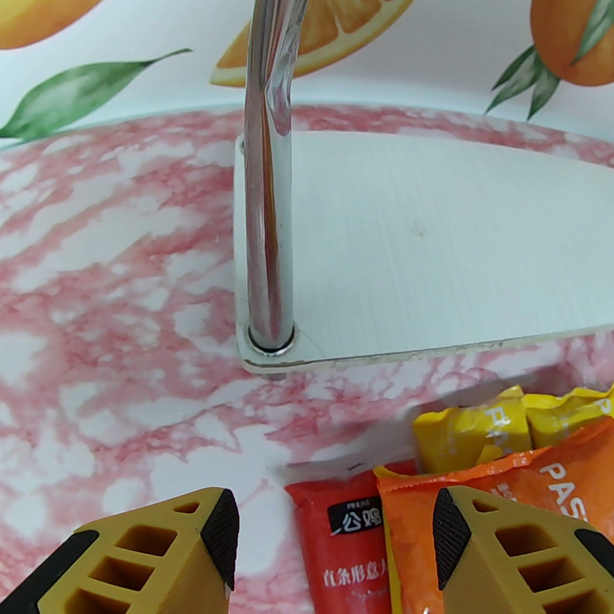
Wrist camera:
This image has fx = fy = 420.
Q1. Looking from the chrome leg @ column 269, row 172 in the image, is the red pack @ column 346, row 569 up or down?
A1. down

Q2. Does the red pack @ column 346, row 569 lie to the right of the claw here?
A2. yes

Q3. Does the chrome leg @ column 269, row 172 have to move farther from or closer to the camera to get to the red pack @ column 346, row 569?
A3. farther

